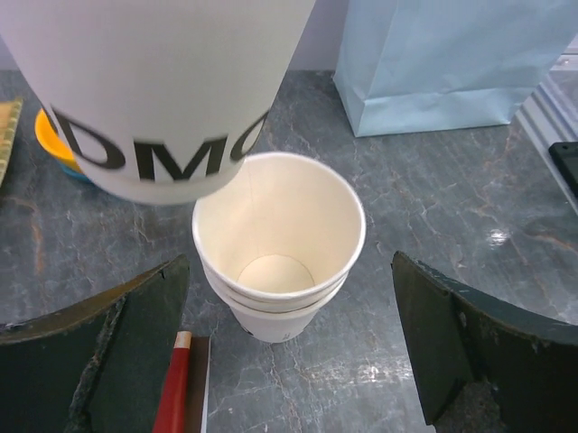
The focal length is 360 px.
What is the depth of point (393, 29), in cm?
30.8
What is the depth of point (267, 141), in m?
0.410
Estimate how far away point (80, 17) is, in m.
0.062
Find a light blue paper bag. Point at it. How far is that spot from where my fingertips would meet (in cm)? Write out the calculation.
Where the fingertips would meet: pixel (290, 262), depth ≈ 14.9 cm
Light blue paper bag: pixel (452, 63), depth ≈ 35.4 cm
Ahead = object depth − fingertip depth = 35.4 − 14.9 = 20.5 cm
Right of the fingertips ≈ 16.1 cm
Down from the fingertips ≈ -17.4 cm
Straight-line distance = √(ahead² + right² + down²) = √(20.5² + 16.1² + (-17.4)²) = 31.3 cm
